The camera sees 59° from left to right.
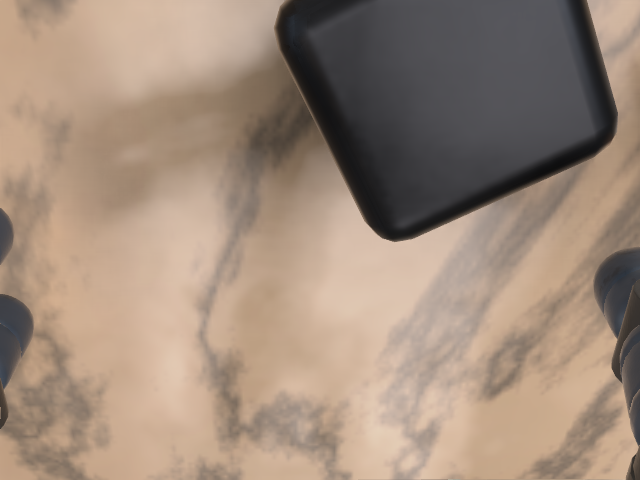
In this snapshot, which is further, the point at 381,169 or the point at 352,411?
the point at 352,411

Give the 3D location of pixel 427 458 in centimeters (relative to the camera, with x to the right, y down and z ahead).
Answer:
(3.8, 7.7, 20.2)

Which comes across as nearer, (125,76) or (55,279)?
(125,76)

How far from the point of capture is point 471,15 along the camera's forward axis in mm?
91

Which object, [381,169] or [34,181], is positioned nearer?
[381,169]

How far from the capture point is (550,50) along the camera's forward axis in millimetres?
93

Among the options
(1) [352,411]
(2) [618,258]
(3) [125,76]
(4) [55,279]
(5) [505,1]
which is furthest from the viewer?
(1) [352,411]

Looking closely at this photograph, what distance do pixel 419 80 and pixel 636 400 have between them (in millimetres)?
62

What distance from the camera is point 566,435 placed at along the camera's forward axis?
200 mm

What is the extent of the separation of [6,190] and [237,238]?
65 millimetres

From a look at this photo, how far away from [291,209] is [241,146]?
0.074 ft

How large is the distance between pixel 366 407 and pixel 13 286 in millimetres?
117

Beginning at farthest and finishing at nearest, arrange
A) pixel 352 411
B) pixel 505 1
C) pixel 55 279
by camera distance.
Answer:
pixel 352 411 → pixel 55 279 → pixel 505 1

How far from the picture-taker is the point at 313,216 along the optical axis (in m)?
0.163

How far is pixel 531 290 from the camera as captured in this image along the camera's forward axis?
17.5 centimetres

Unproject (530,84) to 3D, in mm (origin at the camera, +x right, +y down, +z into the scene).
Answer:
(35, -26, 95)

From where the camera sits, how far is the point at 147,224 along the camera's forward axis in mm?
163

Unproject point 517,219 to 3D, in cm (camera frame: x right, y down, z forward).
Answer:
(5.7, -0.6, 16.5)

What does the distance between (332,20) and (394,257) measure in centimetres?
9.1

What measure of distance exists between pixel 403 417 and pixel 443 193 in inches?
4.51

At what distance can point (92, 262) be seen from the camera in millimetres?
168

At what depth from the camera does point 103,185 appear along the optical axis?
0.518 ft

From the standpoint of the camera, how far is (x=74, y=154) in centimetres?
15.4
